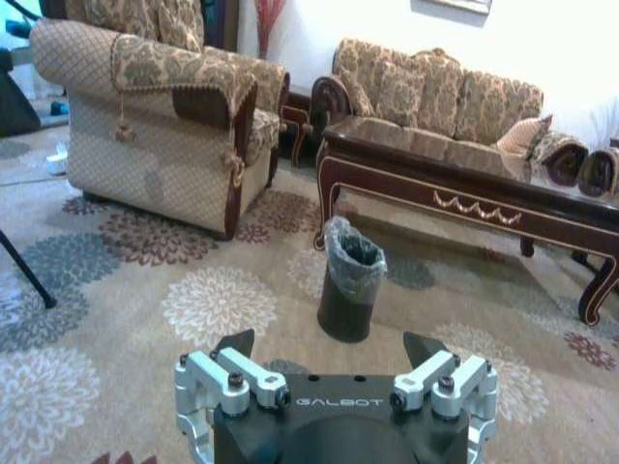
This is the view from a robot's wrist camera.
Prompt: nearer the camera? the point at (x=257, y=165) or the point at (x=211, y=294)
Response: the point at (x=211, y=294)

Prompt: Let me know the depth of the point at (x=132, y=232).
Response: 1.59 metres

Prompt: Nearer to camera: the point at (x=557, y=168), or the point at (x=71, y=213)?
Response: the point at (x=71, y=213)

